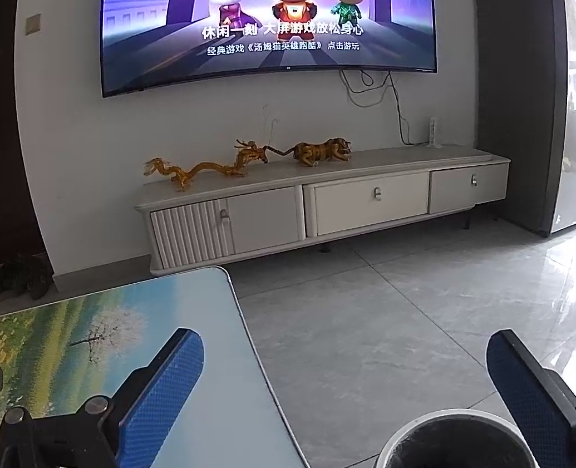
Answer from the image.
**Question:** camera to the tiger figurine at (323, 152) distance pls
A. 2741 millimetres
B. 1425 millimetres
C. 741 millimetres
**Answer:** B.

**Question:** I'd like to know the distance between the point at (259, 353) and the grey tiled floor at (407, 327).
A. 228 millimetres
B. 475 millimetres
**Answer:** B.

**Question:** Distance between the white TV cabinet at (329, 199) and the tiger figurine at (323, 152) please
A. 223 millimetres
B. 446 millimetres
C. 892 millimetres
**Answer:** A.

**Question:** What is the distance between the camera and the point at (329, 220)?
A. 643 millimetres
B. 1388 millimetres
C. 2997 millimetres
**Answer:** B.

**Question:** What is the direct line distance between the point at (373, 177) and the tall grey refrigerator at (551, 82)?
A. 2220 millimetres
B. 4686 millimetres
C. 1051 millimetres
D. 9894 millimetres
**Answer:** C.

